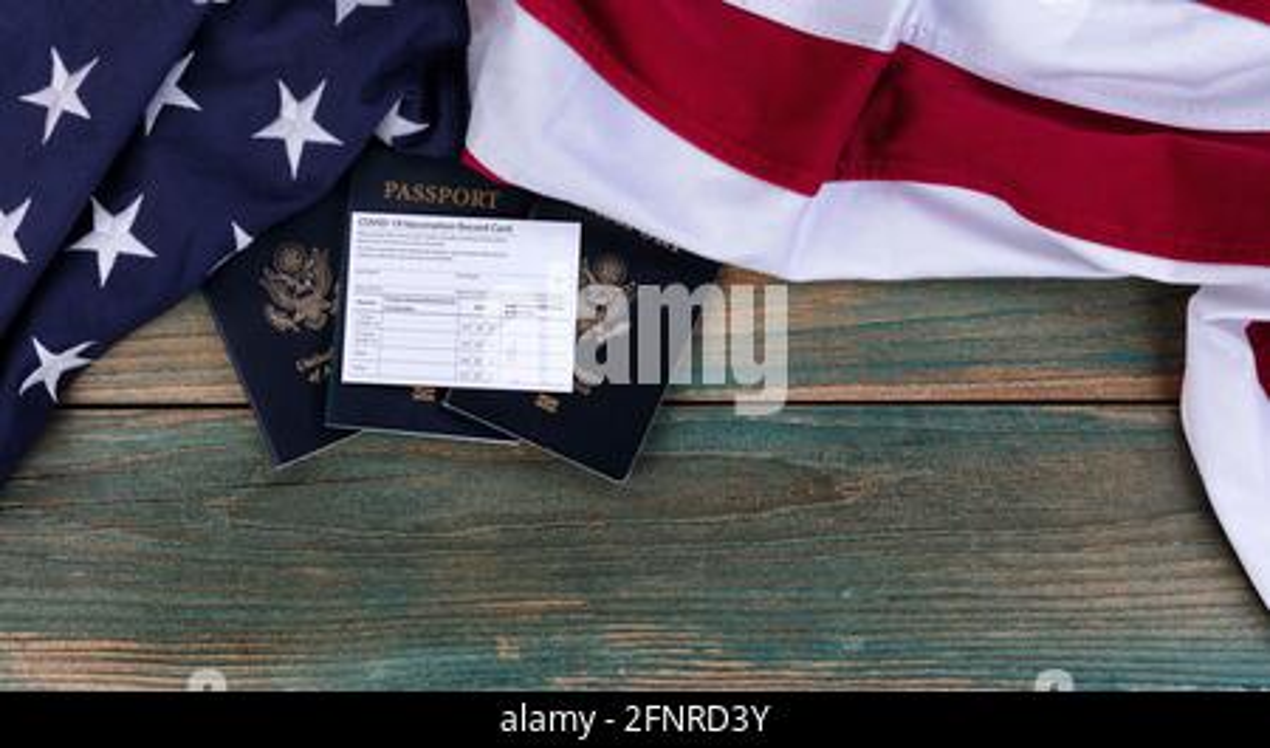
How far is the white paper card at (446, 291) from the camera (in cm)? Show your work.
Edge pixels: (344, 302), (579, 302)
Actual span ≈ 13.4 cm
Span in pixels = 579 - 344 = 235 px
Focal length ≈ 1290 px
Distance = focal length × actual span / span in pixels = 1290 × 13.4 / 235 = 73.6 cm
